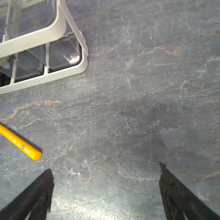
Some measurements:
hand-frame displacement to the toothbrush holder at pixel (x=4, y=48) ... 136 mm left, 80 mm up, 116 mm forward
